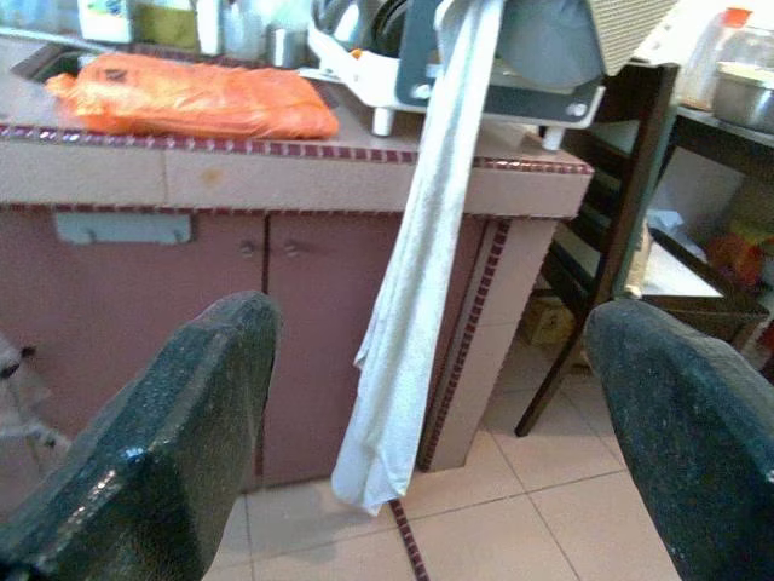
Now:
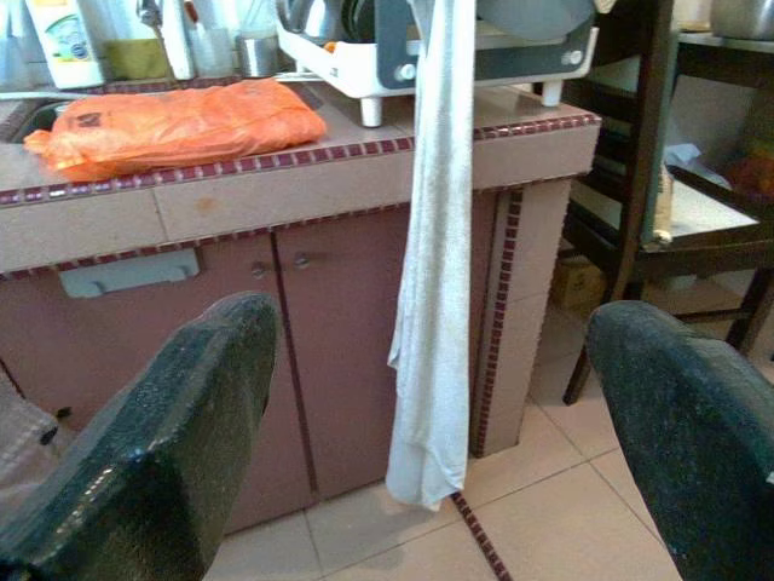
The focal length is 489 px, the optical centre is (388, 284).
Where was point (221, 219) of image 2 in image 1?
[223, 193]
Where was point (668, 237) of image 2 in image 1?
[638, 294]
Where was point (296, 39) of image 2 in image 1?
[325, 39]
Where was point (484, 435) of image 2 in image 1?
[433, 450]
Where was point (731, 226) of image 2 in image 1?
[698, 295]
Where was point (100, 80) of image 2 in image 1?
[128, 39]
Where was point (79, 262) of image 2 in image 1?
[77, 206]
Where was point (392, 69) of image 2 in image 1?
[409, 86]
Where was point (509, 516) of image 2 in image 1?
[443, 532]
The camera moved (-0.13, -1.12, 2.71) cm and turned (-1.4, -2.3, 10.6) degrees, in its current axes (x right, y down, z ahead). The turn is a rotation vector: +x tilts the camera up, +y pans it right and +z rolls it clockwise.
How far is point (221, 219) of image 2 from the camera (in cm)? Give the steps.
In image 1: (223, 193)
Lens distortion: small
With the camera's turn undone = (223, 193) rotated by (1.4, 2.3, -10.6) degrees = (229, 212)
Disparity in x = 229 - 221 = 8 px, too small to triangulate
Depth by eye ≈ 52.2 cm
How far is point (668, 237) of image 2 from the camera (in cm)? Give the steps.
In image 1: (638, 294)
Lens distortion: small
With the camera's turn undone = (638, 294) rotated by (1.4, 2.3, -10.6) degrees = (660, 233)
Disparity in x = 660 - 668 = -8 px, too small to triangulate
Depth by eye ≈ 93.5 cm
